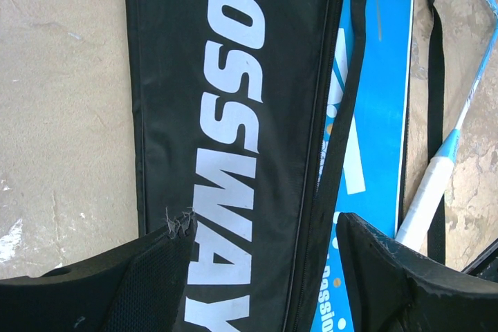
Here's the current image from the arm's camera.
The white grip tape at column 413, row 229 won't move. To reach it, does the blue cover at column 371, row 178 go up or down in the image?
down
Relative to the blue cover at column 371, row 178, is the gripper positioned on the left or the right in this image?
left
Tell me: does a rightward step of the gripper take it away from the white grip tape? True or false?
False.
Would 5.3 centimetres of travel straight ahead put the fingertips short of the white grip tape? True or false?
True.
